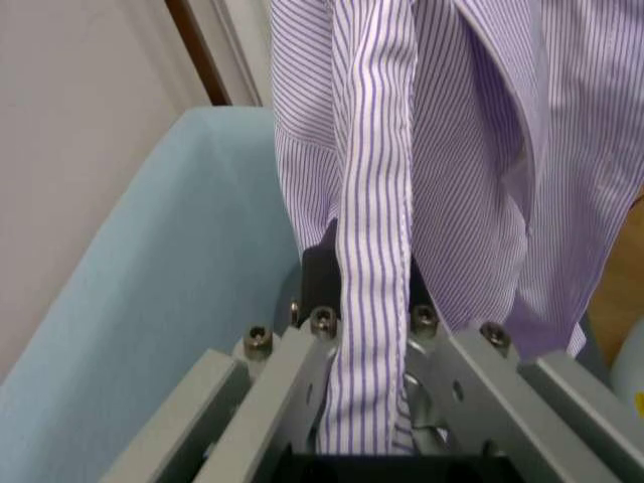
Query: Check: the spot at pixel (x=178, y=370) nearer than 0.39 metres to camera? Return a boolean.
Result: false
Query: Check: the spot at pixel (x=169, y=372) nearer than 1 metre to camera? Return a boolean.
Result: true
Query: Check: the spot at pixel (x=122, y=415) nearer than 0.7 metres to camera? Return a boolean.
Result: true
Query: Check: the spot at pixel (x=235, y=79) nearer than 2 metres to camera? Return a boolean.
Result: true
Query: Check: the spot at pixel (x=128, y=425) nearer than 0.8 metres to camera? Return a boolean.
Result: true
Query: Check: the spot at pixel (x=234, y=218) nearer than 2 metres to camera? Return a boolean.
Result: true
